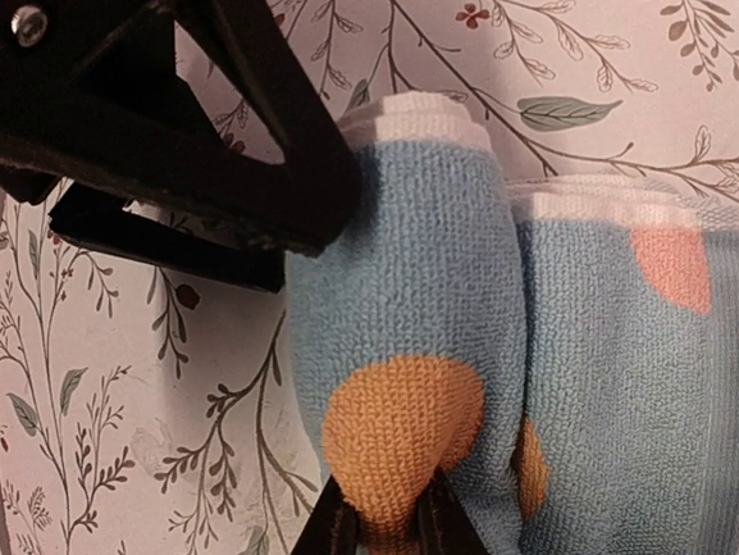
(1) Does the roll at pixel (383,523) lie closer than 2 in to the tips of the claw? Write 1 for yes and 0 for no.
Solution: 1
